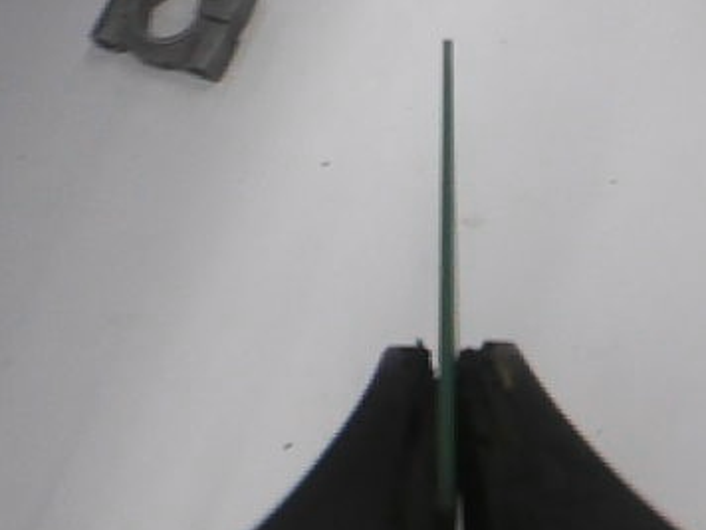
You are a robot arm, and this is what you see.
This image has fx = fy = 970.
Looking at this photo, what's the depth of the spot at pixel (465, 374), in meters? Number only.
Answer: 0.108
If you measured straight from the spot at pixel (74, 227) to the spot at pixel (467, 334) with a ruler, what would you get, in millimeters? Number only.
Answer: 137
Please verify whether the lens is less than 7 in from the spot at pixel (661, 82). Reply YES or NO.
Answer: NO
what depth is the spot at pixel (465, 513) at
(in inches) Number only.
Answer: 4.5
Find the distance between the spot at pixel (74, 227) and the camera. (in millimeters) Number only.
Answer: 337
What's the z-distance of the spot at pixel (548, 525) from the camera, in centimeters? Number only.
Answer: 7.5
